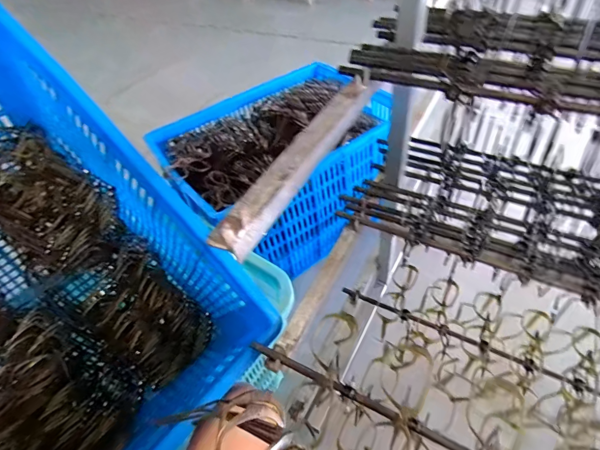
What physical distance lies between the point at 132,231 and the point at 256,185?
1.765 ft

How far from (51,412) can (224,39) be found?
88.90 inches

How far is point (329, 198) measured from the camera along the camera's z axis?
1.02 meters

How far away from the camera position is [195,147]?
1.03m

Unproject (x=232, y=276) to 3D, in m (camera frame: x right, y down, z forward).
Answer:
(-0.104, 0.081, 0.579)

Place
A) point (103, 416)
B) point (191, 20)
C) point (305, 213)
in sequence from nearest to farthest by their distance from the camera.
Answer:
point (103, 416), point (305, 213), point (191, 20)

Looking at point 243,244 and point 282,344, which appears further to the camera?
point 282,344

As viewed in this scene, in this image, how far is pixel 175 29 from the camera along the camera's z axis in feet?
6.97

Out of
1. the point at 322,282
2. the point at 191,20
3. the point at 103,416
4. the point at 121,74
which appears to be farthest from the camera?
the point at 191,20

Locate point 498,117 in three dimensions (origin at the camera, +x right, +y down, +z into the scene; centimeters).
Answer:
(37.2, -20.1, 66.1)

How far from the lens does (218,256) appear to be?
0.57 m

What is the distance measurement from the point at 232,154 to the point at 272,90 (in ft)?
1.02

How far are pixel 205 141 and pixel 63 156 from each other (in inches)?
13.81

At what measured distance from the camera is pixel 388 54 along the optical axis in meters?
0.50

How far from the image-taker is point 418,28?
0.49m

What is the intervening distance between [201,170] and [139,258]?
1.034ft

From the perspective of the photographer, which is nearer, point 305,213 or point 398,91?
point 398,91

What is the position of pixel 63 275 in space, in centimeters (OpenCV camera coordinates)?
(-46.4, 10.1, 75.3)

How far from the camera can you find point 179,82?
87.50 inches

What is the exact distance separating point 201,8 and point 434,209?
2267mm

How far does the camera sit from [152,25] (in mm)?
2055

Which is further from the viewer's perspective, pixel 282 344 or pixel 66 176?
pixel 66 176

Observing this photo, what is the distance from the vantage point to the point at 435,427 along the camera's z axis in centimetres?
49.2
